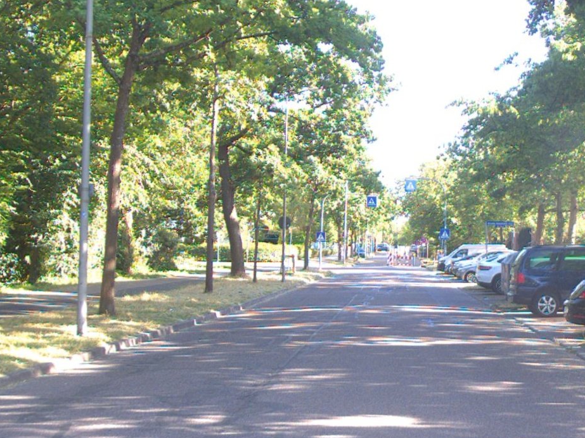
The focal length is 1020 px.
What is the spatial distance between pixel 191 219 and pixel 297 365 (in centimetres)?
4980

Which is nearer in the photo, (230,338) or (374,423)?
(374,423)

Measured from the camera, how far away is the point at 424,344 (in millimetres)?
16904

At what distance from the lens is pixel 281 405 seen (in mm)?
10252

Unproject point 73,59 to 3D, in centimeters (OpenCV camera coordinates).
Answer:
(-575, -403, 2828)

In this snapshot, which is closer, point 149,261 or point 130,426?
point 130,426

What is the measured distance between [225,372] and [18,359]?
2.87m

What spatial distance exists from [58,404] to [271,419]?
8.79 ft

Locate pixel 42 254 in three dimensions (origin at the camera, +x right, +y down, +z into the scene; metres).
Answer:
(-8.87, 1.25, 38.10)

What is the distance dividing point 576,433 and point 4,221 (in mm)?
29973

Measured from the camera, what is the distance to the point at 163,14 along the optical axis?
71.6 feet

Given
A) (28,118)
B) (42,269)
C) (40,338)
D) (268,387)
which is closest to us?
(268,387)

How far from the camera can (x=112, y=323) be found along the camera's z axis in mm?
20372

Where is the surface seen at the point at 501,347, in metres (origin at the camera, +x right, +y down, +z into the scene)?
(3.39, 2.00, 16.38)

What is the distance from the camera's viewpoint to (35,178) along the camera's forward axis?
123 feet

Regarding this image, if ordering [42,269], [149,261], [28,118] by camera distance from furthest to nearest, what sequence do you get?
[149,261], [42,269], [28,118]

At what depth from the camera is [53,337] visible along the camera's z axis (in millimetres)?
16952

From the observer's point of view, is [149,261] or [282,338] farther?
[149,261]

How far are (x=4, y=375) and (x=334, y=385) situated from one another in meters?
4.11

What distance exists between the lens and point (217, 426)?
30.3ft

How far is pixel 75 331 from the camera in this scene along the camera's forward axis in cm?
1850

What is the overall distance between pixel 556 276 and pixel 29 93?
13.0 meters

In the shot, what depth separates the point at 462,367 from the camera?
13464 millimetres
